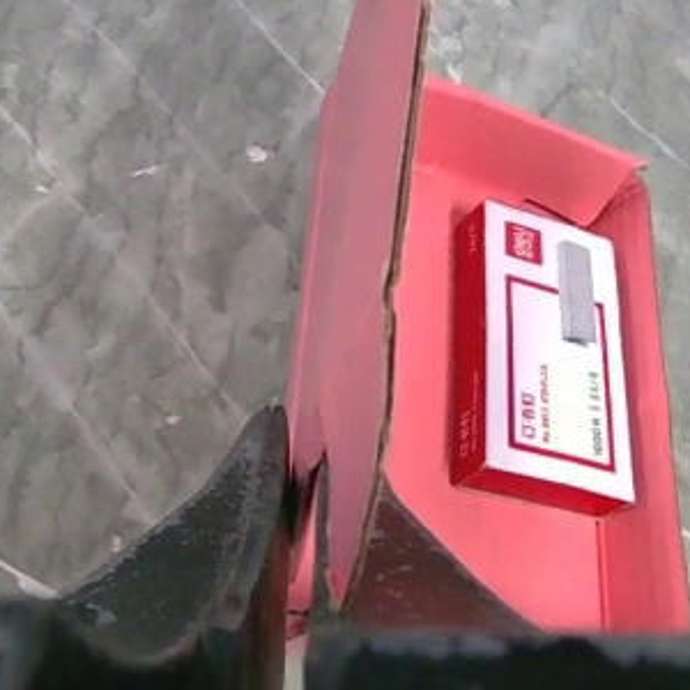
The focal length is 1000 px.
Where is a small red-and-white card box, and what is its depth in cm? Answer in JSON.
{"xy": [541, 433], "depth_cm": 20.8}
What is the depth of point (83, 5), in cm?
25.9
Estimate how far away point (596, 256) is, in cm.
23.4
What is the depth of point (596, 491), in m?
0.207
